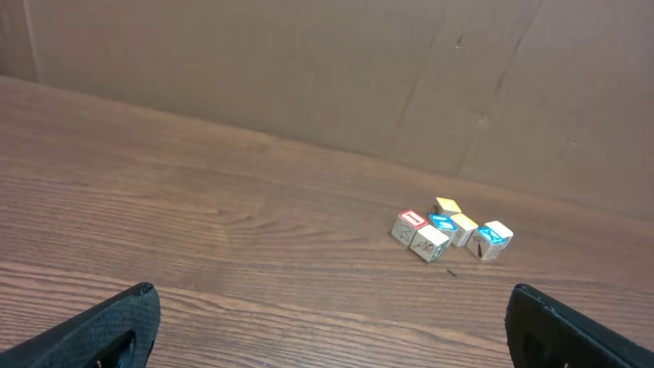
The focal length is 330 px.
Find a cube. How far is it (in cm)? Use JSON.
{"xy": [466, 225], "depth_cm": 43.8}
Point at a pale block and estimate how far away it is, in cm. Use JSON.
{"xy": [496, 225], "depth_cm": 45.7}
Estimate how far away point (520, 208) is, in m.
0.604
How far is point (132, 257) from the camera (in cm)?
30.0
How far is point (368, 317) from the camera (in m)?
0.309
